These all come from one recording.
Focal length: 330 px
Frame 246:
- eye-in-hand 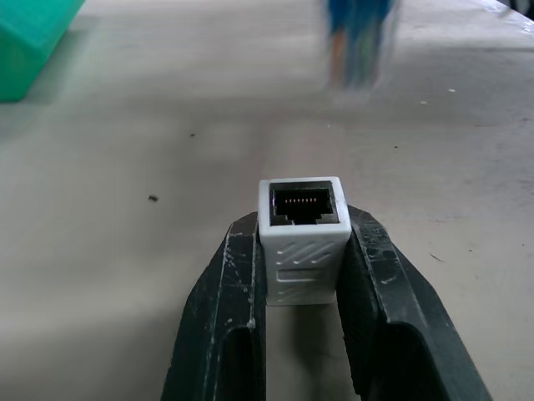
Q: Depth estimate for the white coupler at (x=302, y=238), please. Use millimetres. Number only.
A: 76
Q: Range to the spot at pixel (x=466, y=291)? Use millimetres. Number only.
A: 93
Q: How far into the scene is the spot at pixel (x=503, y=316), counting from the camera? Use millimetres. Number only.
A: 88
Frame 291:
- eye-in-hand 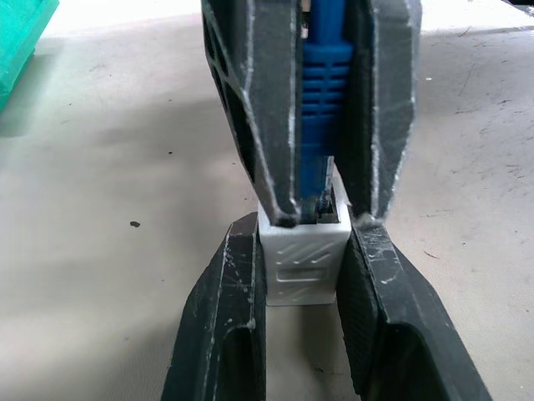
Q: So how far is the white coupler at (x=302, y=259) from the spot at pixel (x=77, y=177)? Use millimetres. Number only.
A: 98
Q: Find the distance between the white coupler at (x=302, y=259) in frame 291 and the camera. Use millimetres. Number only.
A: 79
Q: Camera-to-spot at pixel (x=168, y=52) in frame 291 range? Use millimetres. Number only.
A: 196
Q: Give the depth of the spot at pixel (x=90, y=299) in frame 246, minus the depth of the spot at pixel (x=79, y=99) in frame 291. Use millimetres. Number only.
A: -74
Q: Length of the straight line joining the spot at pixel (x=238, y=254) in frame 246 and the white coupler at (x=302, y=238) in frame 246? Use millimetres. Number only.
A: 15
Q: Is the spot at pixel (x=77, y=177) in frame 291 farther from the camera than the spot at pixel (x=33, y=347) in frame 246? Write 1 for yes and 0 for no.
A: 1
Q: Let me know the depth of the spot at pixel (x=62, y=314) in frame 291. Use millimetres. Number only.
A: 90
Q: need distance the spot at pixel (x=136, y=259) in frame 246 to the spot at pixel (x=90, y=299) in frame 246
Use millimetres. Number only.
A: 17
